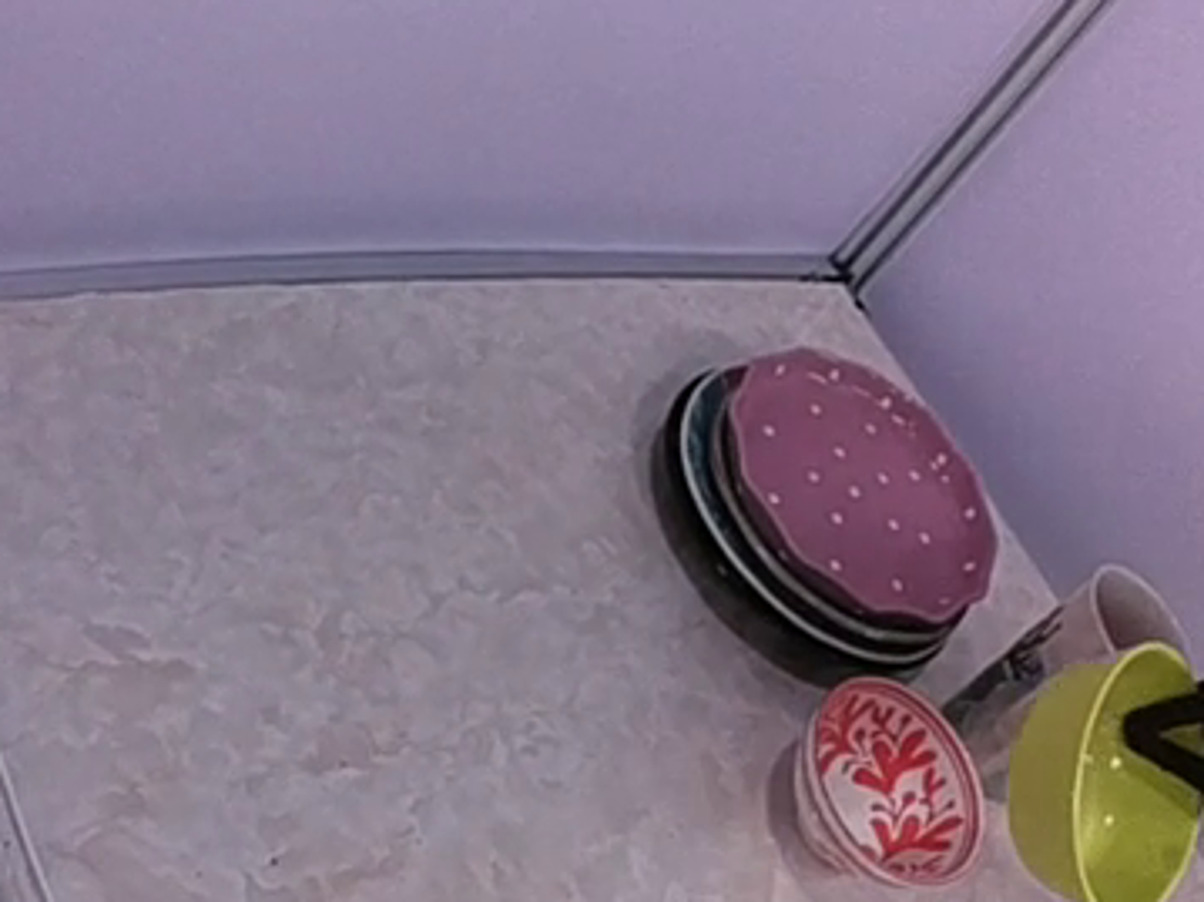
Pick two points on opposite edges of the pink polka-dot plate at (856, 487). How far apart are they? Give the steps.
Actual span ~ 19.3 cm
Edge pixels: (762, 360), (955, 618)
Apparent span = sqrt((955 - 762)**2 + (618 - 360)**2) = 322 px
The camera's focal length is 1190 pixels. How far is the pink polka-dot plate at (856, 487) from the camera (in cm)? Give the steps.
Depth = focal length * actual span / apparent span = 1190 * 19.3 / 322 = 71.3 cm
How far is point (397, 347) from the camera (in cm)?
65.5
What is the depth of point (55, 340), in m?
0.55
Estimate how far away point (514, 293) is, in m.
0.73
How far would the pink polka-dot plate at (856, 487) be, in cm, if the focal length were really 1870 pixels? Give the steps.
Depth = focal length * actual span / apparent span = 1870 * 19.3 / 322 = 112.1 cm
